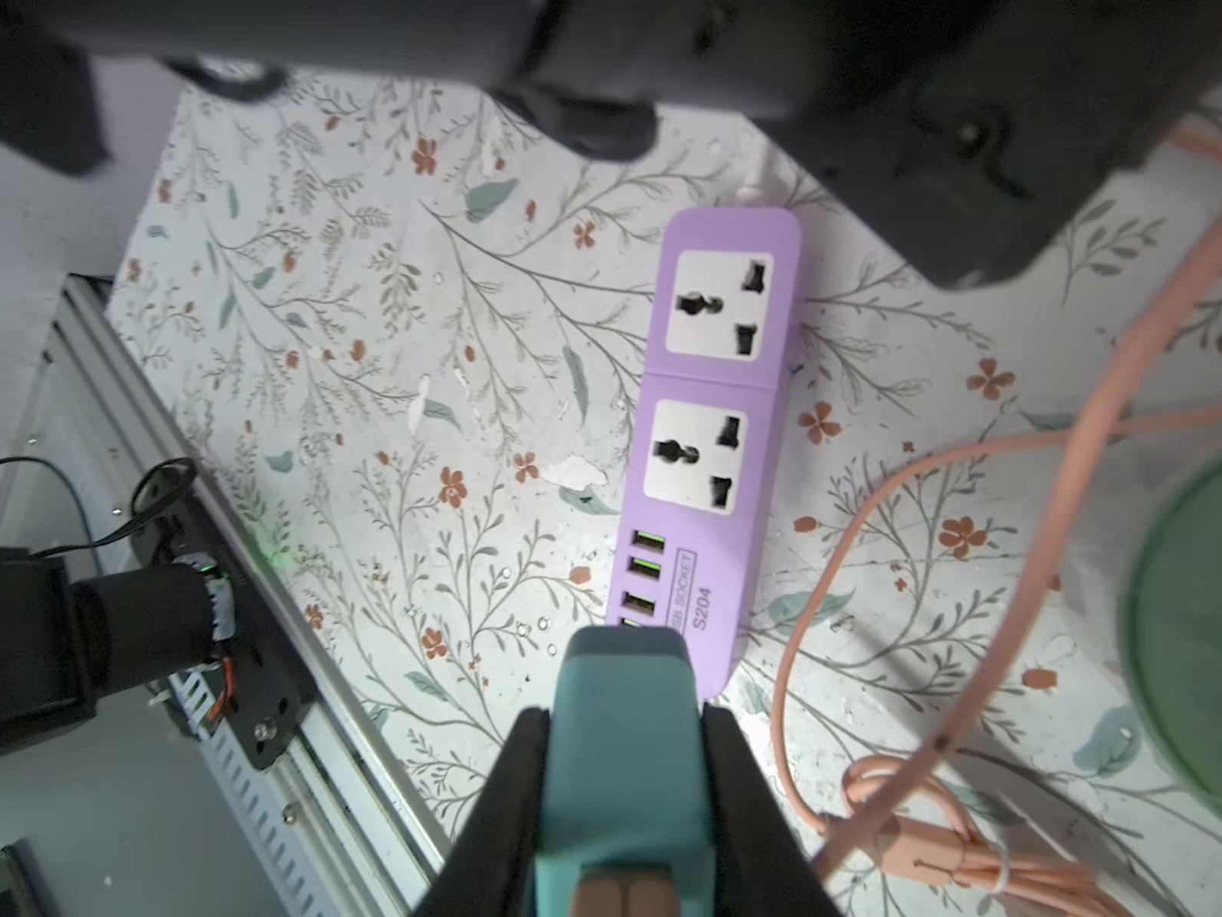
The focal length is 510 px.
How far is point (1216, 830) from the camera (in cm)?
14.9
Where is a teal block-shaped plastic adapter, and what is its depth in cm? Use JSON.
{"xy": [624, 793], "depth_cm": 7.3}
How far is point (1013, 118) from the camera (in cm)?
6.8
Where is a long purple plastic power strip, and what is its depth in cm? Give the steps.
Position in the image: (716, 388)
Edges: (633, 437), (777, 459)
Size in pixels = sqrt((777 - 633)^2 + (459 - 437)^2) = 146 px
Actual size: about 5.4 cm
Distance from the camera = focal length * actual size / size in pixels = 510 * 5.4 / 146 = 18.9 cm
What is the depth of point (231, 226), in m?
0.341
